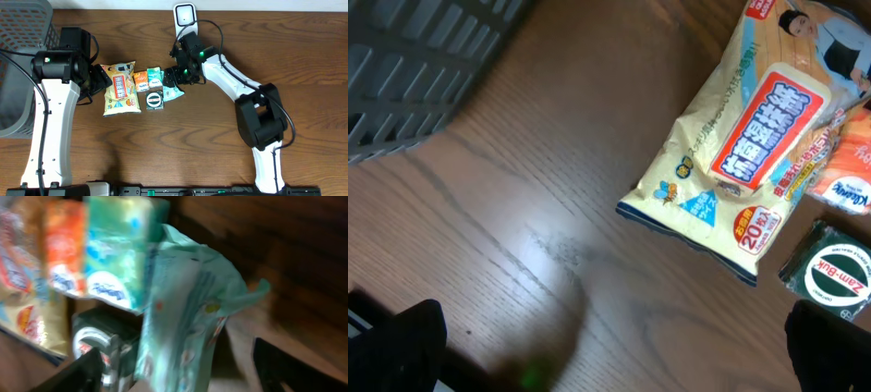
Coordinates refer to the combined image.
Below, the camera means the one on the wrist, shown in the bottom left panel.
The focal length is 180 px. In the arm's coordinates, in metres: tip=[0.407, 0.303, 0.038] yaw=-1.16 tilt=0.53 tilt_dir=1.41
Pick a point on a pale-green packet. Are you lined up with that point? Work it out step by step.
Pale-green packet: pixel (185, 305)
Going straight down, the gripper lands at: (176, 353)
Error right in the picture ≈ 0.006 m
Error up in the picture ≈ 0.029 m
Picture right, in the arm's axes = (cos(yaw), sin(yaw)) = (cos(-1.16), sin(-1.16)) = (0.399, -0.917)
Picture up, in the arm's axes = (-sin(yaw), cos(yaw)) = (0.917, 0.399)
Move = error right × picture right + error up × picture up = 0.006 × (0.399, -0.917) + 0.029 × (0.917, 0.399) = (0.029, 0.006) m
New position = tip + move = (0.407, 0.303) + (0.029, 0.006) = (0.436, 0.309) m
Distance to move = √(0.029² + 0.006²) = 0.030 m
Lined up (within 0.02 m)? 0.030 ≥ 0.02, so no
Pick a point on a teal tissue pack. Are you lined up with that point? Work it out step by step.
Teal tissue pack: pixel (117, 256)
Going straight down, the gripper lands at: (176, 353)
Error right in the picture ≈ -0.042 m
Error up in the picture ≈ 0.056 m
Picture right, in the arm's axes = (cos(yaw), sin(yaw)) = (cos(-1.16), sin(-1.16)) = (0.399, -0.917)
Picture up, in the arm's axes = (-sin(yaw), cos(yaw)) = (0.917, 0.399)
Move = error right × picture right + error up × picture up = -0.042 × (0.399, -0.917) + 0.056 × (0.917, 0.399) = (0.035, 0.061) m
New position = tip + move = (0.407, 0.303) + (0.035, 0.061) = (0.442, 0.364) m
Distance to move = √(0.035² + 0.061²) = 0.070 m
Lined up (within 0.02 m)? 0.070 ≥ 0.02, so no
